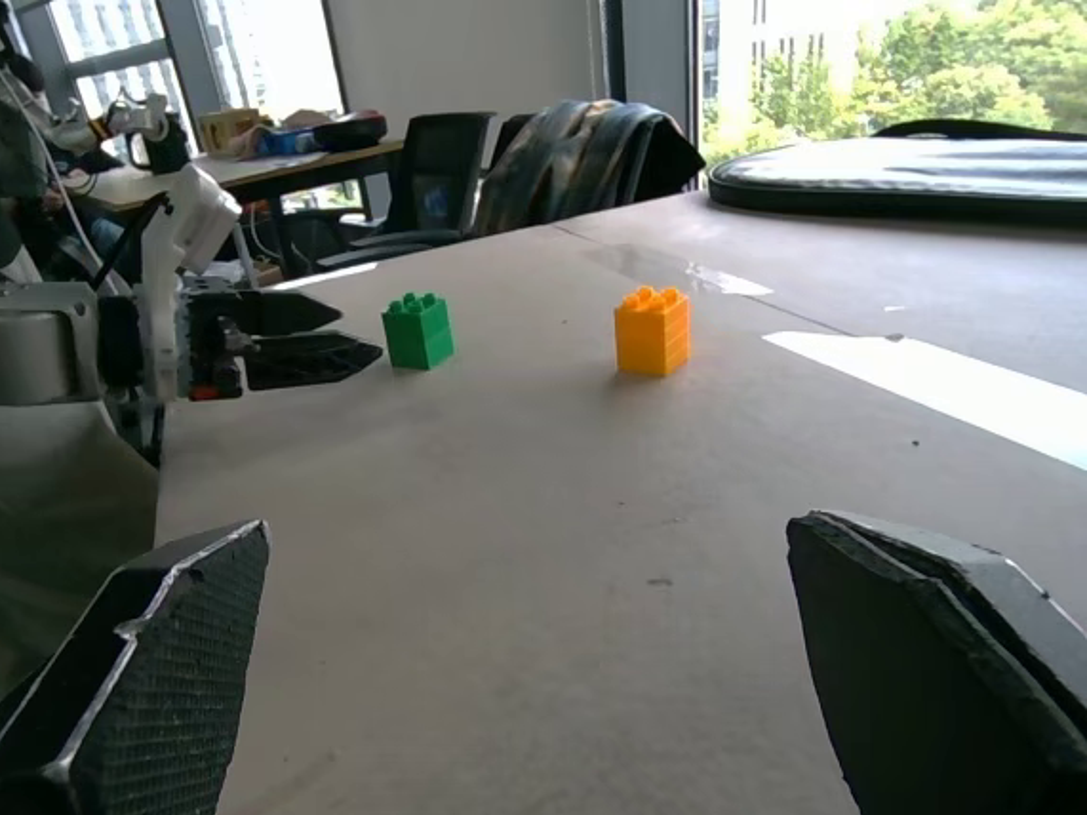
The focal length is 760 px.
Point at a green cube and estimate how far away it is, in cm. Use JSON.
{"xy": [415, 328], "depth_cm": 46.8}
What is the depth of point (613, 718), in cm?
21.5
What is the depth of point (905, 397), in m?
0.347
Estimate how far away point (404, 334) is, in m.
0.474
